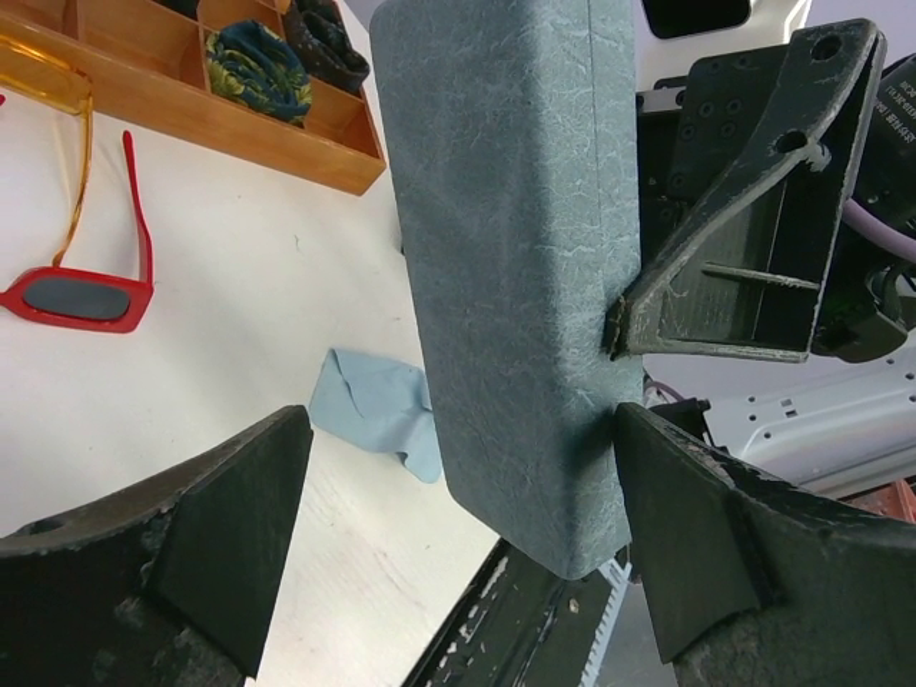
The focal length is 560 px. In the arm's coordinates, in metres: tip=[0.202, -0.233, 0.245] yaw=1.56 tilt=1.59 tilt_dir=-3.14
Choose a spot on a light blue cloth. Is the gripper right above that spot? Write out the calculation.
Light blue cloth: at (369, 400)
Spot straight below the gripper: (457, 414)
Offset right in the picture ≈ 0.099 m, after correcting for the viewing angle (in raw pixels, the point is left of the landing spot)
Offset up in the picture ≈ 0.176 m
Picture right, in the arm's axes = (cos(yaw), sin(yaw)) = (cos(1.56), sin(1.56)) = (0.011, 1.000)
Picture up, in the arm's axes = (-sin(yaw), cos(yaw)) = (-1.000, 0.011)
Move = offset right · picture right + offset up · picture up = 0.099 · (0.011, 1.000) + 0.176 · (-1.000, 0.011) = (-0.175, 0.101) m
New position = tip + move = (0.202, -0.233) + (-0.175, 0.101) = (0.027, -0.132) m
Length of the move = √((-0.175)² + 0.101²) = 0.202 m
Lined up (within 0.02 m)? 0.202 ≥ 0.02, so no
